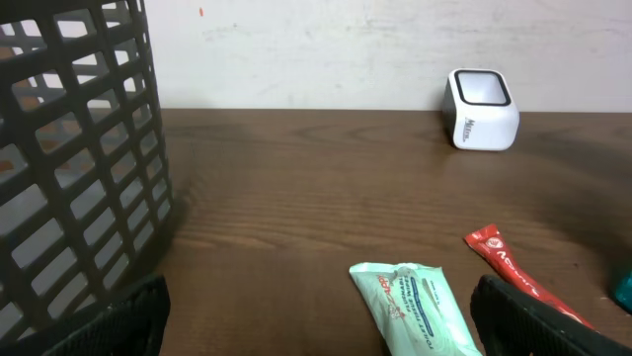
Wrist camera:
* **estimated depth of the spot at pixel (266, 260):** 30.6 centimetres
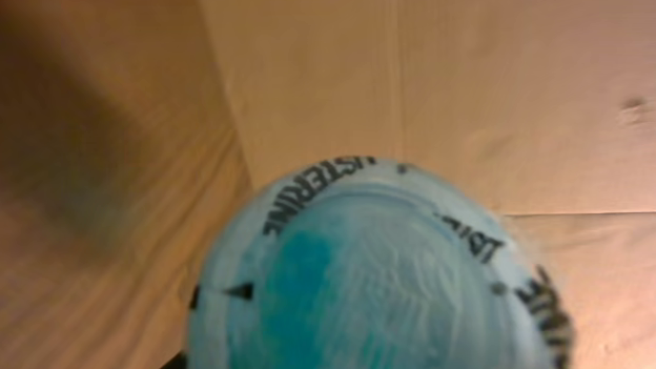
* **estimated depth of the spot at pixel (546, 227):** 37.0 centimetres
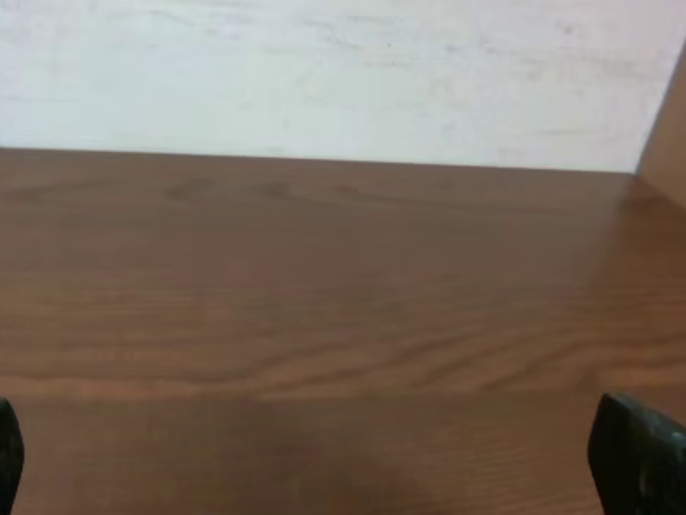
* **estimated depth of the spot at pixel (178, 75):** 54.5 centimetres
